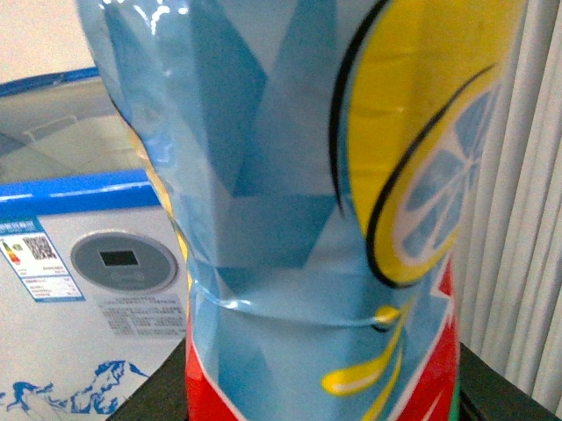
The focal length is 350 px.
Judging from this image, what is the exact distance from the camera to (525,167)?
0.404 meters

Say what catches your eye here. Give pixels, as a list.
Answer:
- drink (290, 175)

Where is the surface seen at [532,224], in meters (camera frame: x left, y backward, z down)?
(-0.294, -0.406, 0.012)

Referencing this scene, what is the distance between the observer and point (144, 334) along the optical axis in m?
0.322

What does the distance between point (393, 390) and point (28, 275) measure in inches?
13.19

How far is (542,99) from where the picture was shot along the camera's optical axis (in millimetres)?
365

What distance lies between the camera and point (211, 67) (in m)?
0.050

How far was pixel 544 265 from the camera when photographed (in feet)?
1.322

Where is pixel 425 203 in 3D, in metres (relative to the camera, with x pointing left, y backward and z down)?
(-0.025, -0.061, -0.002)

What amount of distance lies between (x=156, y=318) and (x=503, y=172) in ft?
1.431

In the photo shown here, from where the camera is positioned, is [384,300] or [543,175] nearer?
[384,300]

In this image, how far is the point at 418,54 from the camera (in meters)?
0.051

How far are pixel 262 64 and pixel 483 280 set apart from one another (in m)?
0.593

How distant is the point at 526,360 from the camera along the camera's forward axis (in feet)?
1.534

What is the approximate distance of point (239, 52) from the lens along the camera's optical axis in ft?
0.159

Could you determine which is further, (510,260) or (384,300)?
(510,260)

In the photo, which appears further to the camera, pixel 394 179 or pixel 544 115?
pixel 544 115

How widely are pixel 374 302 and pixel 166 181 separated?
0.137ft
